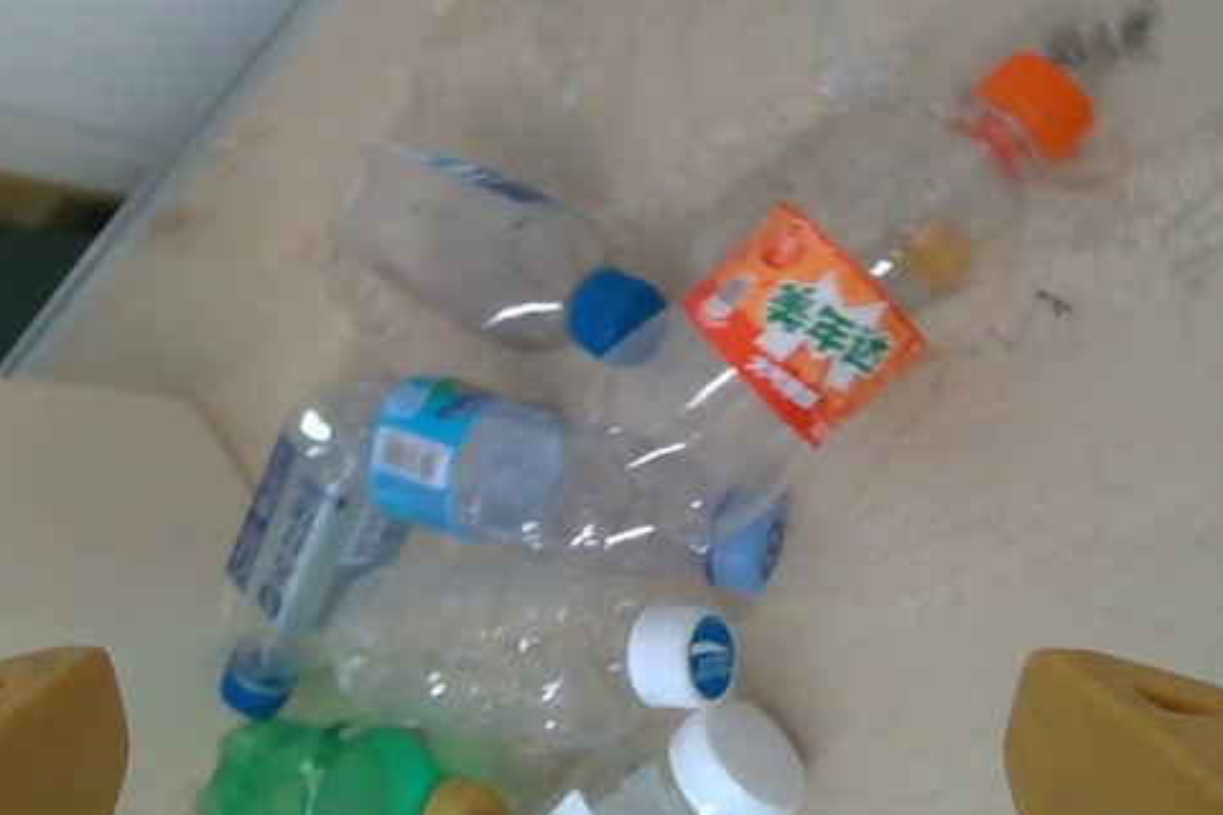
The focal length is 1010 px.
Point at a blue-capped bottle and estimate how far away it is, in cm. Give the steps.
Pixel: (508, 648)
Endpoints: (514, 743), (545, 567)
Apparent size = √((545 − 514)² + (743 − 567)²) = 179 px
Physical size ≈ 5.9 cm
Distance = focal length × physical size / apparent size = 1010 × 5.9 / 179 = 33.3 cm
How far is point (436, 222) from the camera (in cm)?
37.6
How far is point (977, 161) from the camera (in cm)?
28.4
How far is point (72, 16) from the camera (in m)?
0.620
